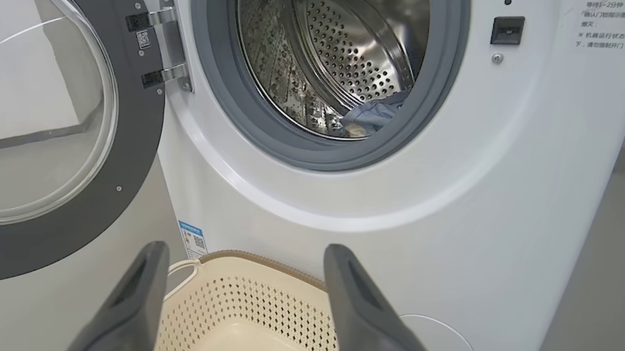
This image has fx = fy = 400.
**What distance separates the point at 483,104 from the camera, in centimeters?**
That's 37 cm.

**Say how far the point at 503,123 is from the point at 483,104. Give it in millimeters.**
About 23 mm, straight-line.

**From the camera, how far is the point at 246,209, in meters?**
Looks like 0.58 m.

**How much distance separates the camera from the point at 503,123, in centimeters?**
About 37 cm from the camera.

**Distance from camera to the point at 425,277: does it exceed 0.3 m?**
Yes

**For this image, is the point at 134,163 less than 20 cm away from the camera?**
No

